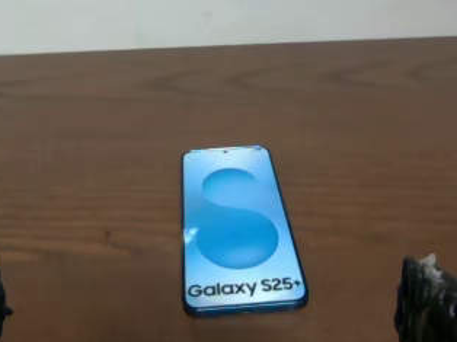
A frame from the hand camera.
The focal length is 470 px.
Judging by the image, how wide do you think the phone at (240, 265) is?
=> Roughly 7.2 centimetres
